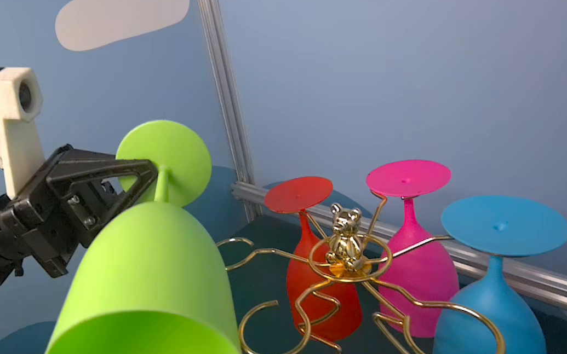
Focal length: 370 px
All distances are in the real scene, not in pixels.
Question: Kindly provide the distance between the point at <406, 156> and the point at <19, 114>.
Answer: approximately 61.4 cm

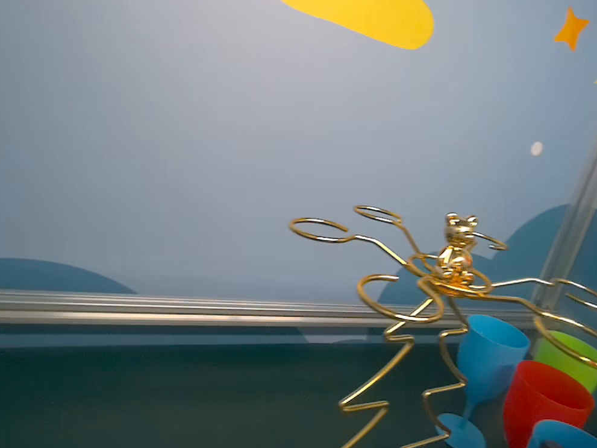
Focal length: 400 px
Question: Kindly provide the distance between the point at <25, 318> and the point at <296, 353>.
Answer: approximately 37.0 cm

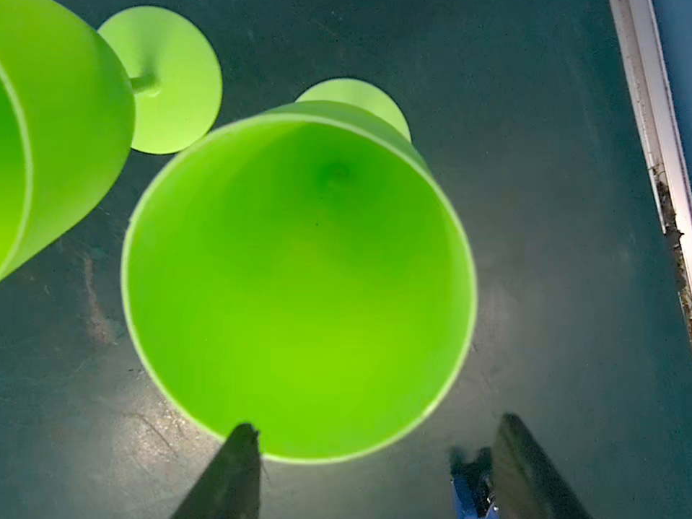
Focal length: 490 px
Question: Kindly provide the distance between the point at <65, 396> and the point at <607, 272>.
Answer: approximately 34.4 cm

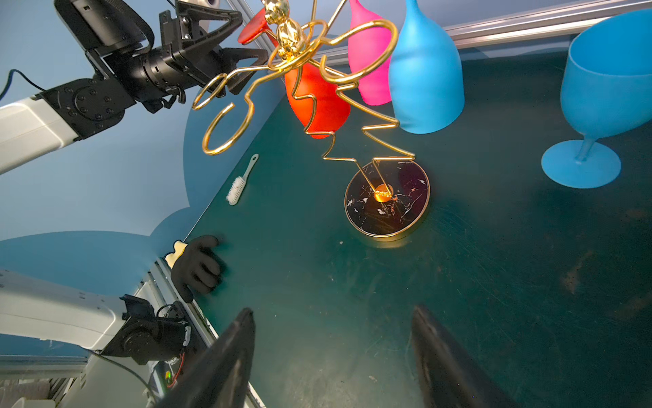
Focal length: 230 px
Question: Kindly provide the distance between the point at <522, 117> and the point at <376, 374>.
Answer: approximately 43.7 cm

